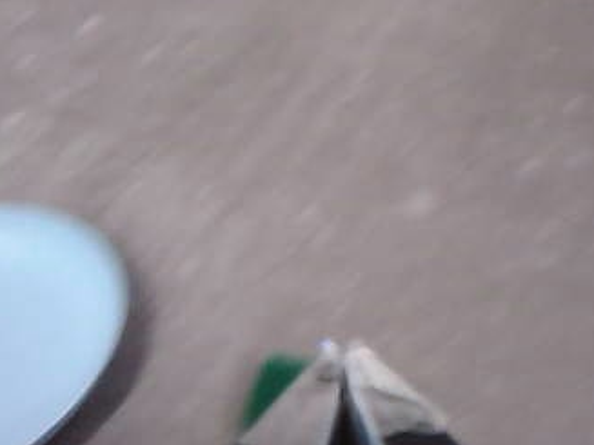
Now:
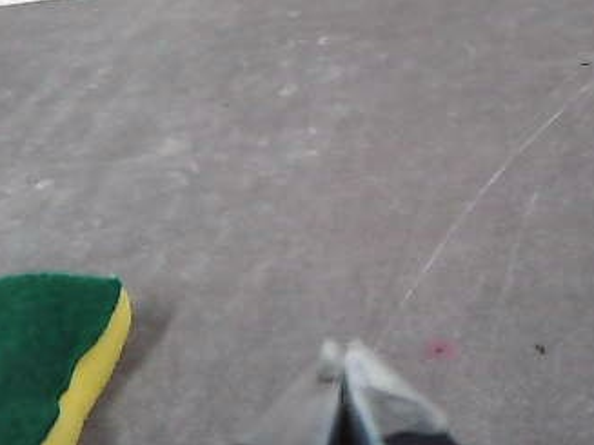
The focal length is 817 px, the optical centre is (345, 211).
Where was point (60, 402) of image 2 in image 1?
out of view
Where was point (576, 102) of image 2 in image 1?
out of view
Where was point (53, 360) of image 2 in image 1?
out of view
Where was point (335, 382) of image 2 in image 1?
on the gripper
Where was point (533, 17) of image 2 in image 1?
out of view
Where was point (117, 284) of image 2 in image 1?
hidden
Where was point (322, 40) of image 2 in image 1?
[576, 103]
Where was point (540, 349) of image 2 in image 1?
out of view
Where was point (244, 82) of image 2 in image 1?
[495, 137]
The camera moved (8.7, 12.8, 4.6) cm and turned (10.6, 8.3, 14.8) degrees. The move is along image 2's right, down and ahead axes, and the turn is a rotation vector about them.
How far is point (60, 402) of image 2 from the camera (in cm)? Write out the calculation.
Match in image 1: out of view, so can't triangulate
Estimated depth ≈ 28.3 cm
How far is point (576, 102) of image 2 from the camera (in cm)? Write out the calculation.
Match in image 1: out of view, so can't triangulate
Estimated depth ≈ 45.4 cm
